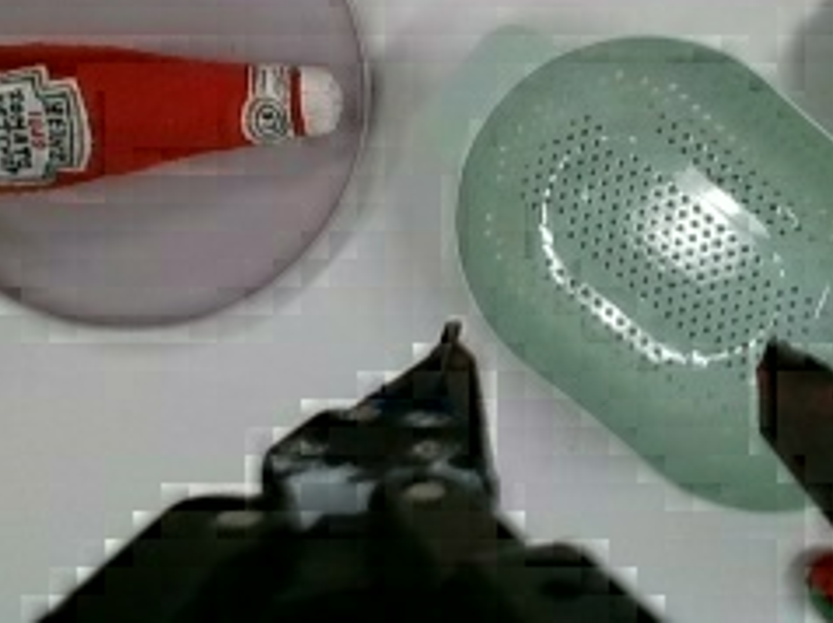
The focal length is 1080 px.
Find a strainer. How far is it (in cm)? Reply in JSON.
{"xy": [680, 229], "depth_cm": 54.9}
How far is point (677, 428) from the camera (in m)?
0.535
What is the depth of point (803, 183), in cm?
52.8
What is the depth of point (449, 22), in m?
0.579
